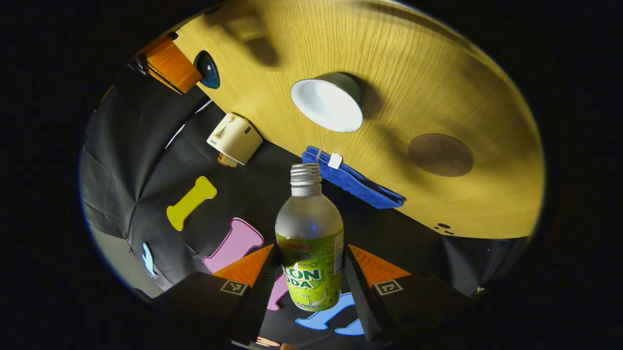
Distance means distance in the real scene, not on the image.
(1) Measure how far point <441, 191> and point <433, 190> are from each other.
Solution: 2.0 centimetres
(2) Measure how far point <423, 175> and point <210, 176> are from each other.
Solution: 79.3 centimetres
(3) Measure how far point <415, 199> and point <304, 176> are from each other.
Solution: 37.4 centimetres
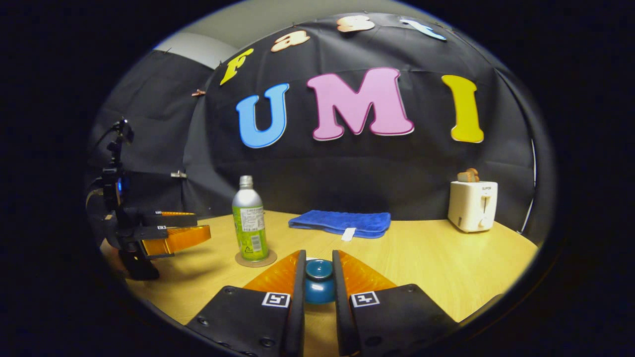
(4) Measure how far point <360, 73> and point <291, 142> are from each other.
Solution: 42.6 centimetres
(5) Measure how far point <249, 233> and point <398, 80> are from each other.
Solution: 66.8 centimetres
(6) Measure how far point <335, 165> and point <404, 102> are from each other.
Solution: 36.6 centimetres
